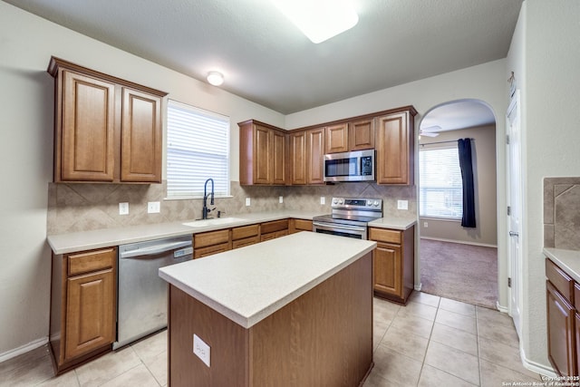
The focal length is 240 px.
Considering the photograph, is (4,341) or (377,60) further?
(377,60)

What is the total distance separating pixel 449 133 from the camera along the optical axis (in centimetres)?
567

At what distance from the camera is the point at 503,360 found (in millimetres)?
1786

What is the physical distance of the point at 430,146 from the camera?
591 centimetres

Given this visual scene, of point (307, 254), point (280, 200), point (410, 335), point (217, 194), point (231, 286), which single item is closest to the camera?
point (231, 286)

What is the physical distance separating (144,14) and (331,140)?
2495 millimetres

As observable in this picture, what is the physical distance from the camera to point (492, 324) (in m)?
2.27

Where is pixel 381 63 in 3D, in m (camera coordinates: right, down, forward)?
(1.03, -1.46, 2.68)

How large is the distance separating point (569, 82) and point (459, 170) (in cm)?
448

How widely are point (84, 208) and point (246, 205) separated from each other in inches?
77.7

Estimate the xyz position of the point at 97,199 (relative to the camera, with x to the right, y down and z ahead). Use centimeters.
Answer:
(-182, 6, 225)

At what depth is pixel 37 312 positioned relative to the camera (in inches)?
77.5

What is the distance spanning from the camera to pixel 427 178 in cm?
602

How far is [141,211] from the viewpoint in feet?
8.36

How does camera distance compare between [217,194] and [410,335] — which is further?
[217,194]

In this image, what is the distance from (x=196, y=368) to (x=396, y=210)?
2.94 meters

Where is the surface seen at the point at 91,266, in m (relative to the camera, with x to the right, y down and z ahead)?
(-1.44, 0.53, 1.73)

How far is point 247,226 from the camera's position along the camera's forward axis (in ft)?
9.50

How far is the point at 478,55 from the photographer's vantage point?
251 cm

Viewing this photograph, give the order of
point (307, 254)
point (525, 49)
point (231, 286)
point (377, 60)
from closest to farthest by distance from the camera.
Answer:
point (231, 286), point (307, 254), point (525, 49), point (377, 60)

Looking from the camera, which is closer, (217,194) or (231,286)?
(231,286)

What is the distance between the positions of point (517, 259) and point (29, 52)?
14.5ft

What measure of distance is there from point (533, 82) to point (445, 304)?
2.27 metres
